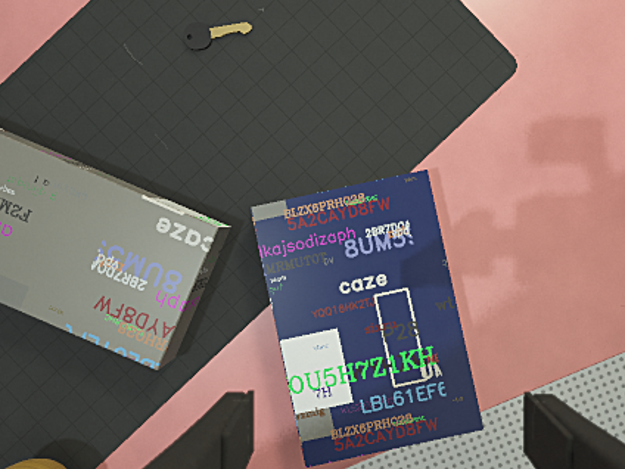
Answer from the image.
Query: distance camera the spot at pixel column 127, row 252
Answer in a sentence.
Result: The camera is 11.4 in from the spot at pixel column 127, row 252.
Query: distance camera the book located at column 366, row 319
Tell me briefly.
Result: Roughly 10.7 in from the viewpoint.
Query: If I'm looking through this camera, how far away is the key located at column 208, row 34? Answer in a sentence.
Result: It's about 12.0 in away.
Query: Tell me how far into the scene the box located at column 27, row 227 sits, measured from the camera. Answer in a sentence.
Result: It's roughly 11.7 in from the lens.
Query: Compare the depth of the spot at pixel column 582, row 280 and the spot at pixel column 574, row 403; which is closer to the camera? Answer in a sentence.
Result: The spot at pixel column 582, row 280 is closer.
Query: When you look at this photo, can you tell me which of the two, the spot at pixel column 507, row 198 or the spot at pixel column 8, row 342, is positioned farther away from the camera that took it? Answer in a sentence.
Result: The spot at pixel column 8, row 342 sits farther back.
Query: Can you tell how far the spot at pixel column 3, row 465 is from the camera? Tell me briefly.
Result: 13.2 in from the camera.
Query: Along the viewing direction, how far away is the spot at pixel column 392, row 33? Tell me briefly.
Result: 11.5 in, roughly.
